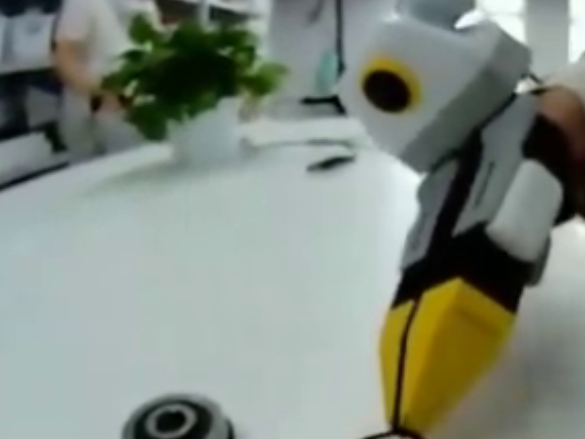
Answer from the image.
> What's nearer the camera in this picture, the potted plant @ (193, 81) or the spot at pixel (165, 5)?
The potted plant @ (193, 81), by the look of it.
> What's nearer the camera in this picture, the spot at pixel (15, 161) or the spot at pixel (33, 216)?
The spot at pixel (33, 216), by the look of it.
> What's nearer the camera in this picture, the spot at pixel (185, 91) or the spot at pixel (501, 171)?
The spot at pixel (501, 171), by the look of it.
